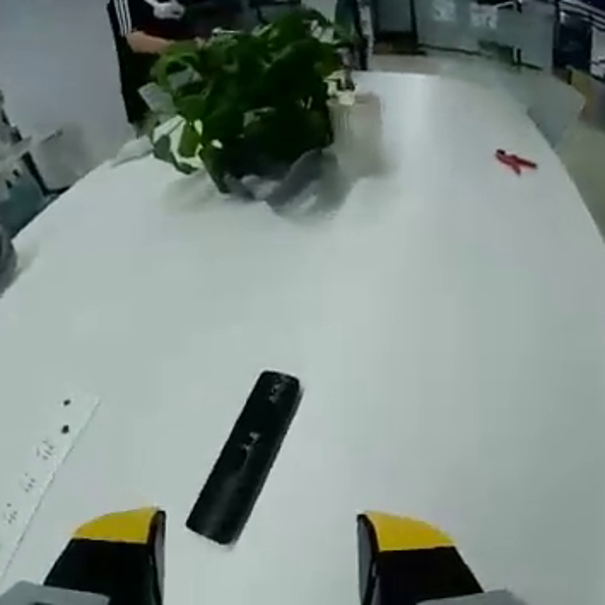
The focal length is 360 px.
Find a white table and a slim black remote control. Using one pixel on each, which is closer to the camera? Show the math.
White table: pixel (417, 323), depth ≈ 33.5 cm
Slim black remote control: pixel (246, 455), depth ≈ 27.6 cm
Depths: 27.6 < 33.5
Answer: slim black remote control
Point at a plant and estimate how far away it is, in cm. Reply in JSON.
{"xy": [255, 99], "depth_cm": 44.7}
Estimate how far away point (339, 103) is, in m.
0.45
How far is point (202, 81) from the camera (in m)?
0.43
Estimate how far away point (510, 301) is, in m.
0.33
